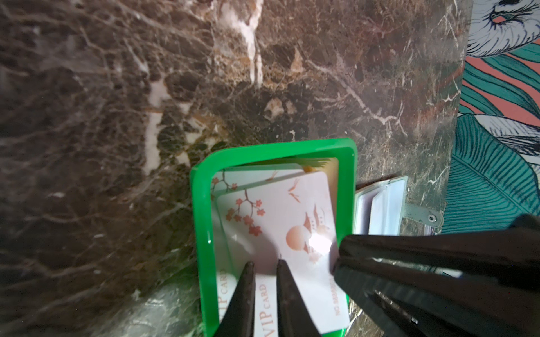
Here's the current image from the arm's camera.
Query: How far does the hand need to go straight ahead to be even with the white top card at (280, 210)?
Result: 1.2 centimetres.
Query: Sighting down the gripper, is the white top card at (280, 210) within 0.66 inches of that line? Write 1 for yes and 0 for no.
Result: 0
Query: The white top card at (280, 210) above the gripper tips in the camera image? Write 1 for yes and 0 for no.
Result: 1.
